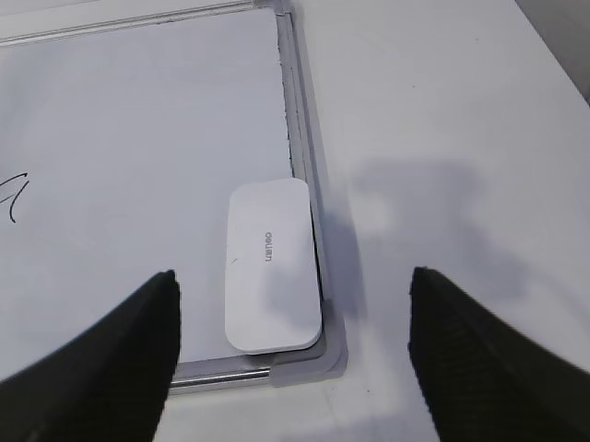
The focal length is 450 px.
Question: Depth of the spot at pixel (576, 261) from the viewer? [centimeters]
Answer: 32.6 centimeters.

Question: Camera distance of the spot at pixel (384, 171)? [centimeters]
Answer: 39.1 centimeters.

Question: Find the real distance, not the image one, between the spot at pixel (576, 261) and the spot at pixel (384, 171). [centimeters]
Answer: 15.6 centimeters.

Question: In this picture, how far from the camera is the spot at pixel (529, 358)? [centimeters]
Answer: 7.8 centimeters.

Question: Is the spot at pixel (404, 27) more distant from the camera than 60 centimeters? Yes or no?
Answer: No.

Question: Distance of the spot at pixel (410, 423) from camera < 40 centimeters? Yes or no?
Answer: Yes.

